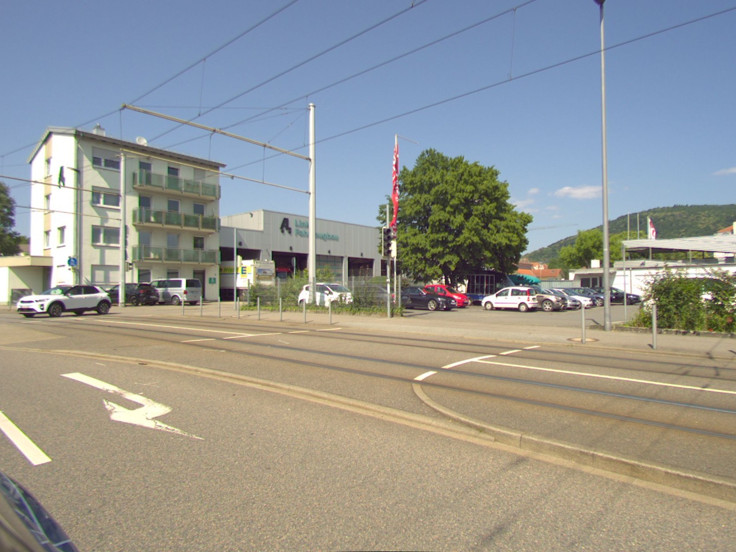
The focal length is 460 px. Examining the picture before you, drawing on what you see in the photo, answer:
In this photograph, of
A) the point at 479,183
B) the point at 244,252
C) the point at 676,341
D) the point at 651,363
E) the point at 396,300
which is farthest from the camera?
the point at 244,252

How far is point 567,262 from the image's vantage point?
67911 millimetres

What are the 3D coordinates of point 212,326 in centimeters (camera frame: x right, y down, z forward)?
(-567, 180, 1706)

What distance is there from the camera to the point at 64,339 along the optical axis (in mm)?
13211

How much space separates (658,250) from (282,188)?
2657 inches

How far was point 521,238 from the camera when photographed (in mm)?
34246

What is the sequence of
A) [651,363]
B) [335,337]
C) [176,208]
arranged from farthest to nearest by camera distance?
[176,208], [335,337], [651,363]

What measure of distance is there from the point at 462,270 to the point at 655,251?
52791 millimetres

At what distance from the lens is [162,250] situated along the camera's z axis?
37089 mm

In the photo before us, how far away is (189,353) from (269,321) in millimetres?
9284

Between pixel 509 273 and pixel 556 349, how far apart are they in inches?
1093

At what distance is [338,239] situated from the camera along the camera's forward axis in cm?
5237

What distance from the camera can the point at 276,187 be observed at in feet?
67.6

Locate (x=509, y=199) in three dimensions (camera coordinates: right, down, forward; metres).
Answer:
(10.93, -5.72, 34.87)

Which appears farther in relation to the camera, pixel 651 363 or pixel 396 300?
pixel 396 300

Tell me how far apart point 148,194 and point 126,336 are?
86.4ft

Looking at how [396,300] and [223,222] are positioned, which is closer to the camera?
[396,300]

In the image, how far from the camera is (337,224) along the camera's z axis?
5246 centimetres

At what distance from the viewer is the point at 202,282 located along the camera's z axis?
131 ft

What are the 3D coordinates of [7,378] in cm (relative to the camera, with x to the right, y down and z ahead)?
(-583, 162, 771)

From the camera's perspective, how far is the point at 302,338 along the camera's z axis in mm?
12556

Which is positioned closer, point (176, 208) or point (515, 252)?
point (515, 252)

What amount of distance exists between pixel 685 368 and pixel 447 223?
2682 centimetres
